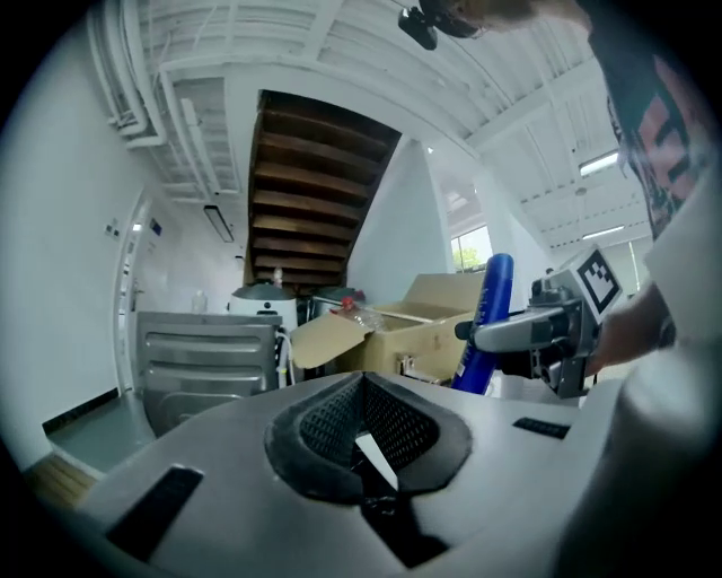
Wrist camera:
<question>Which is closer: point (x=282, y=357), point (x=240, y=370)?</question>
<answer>Point (x=240, y=370).</answer>
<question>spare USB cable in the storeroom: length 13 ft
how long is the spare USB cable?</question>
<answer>13 ft</answer>
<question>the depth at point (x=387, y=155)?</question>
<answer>Approx. 1.42 m.</answer>
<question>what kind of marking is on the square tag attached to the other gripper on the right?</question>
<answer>black and white fiducial-style pattern</answer>
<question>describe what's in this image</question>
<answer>A fisheye view from a gripper in a white room with a staircase overhead, an open cardboard box, and a person on the right using another gripper that's by a blue cylindrical object.</answer>
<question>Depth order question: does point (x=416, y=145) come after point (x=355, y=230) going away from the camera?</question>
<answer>No.</answer>
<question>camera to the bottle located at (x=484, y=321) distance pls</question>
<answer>Approx. 0.15 m.</answer>
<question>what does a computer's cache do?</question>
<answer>It keeps frequently used data close at hand so it can be accessed faster.</answer>
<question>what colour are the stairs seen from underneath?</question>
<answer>dark brown</answer>
